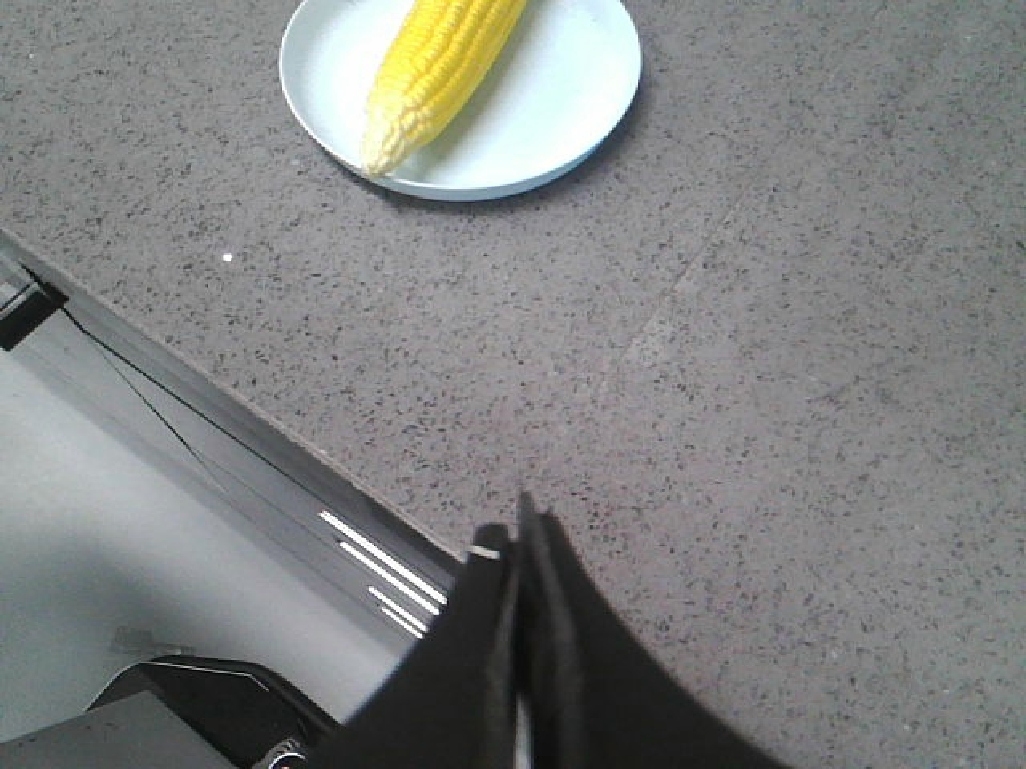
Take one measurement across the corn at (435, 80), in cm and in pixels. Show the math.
True span ≈ 4.4 cm
Edges: (385, 51), (468, 100)
Span in pixels = √((468 - 385)² + (100 - 51)²) = 96 px
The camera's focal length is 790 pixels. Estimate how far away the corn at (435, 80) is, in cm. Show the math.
Distance from the camera = focal length · true span / span in pixels = 790 · 4.4 / 96 = 36.2 cm
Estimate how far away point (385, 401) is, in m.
0.33
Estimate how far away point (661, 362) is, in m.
0.35
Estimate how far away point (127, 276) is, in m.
0.36
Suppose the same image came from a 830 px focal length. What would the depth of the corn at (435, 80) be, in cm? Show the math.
Distance from the camera = focal length · true span / span in pixels = 830 · 4.4 / 96 = 38.0 cm
